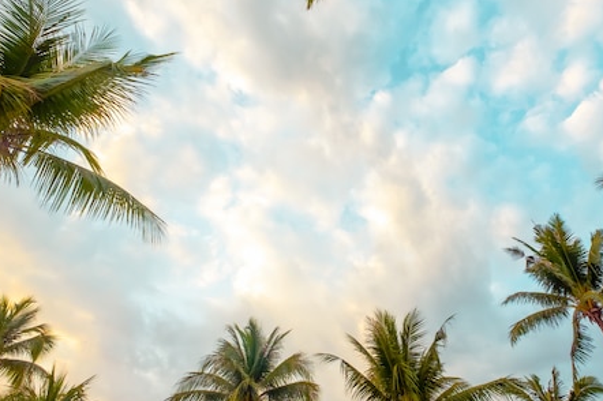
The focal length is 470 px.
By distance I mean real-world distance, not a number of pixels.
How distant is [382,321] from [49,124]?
14.9m

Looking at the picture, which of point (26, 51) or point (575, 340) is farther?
point (575, 340)

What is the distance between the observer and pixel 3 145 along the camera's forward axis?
8040 millimetres

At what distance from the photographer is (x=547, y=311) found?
19.5 m

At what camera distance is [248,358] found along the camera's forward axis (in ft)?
85.3

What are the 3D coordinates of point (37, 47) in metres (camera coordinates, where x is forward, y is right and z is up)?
(8.40, -4.50, 2.65)

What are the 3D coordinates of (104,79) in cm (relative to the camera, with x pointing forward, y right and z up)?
(792, -318, 198)

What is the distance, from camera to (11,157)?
8.36m

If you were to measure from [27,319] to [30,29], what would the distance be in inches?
808

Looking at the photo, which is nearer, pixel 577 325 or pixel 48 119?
pixel 48 119

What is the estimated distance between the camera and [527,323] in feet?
66.4

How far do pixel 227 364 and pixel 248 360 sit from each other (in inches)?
47.7

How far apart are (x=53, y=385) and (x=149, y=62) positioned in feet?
35.0

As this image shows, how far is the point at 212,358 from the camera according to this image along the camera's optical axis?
25583 mm

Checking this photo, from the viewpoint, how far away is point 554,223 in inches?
782

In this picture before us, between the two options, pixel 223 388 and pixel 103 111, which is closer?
pixel 103 111

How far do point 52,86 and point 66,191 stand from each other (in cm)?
197

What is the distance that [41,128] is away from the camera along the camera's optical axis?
8.13 meters

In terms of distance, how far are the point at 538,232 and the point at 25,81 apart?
19.5 meters

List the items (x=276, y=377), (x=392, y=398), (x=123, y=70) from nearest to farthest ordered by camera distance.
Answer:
(x=123, y=70) < (x=392, y=398) < (x=276, y=377)

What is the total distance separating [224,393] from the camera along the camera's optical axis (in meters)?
24.7

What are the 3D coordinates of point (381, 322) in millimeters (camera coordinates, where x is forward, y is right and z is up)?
(19513, 3310, -4946)

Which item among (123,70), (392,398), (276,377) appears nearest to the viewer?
(123,70)
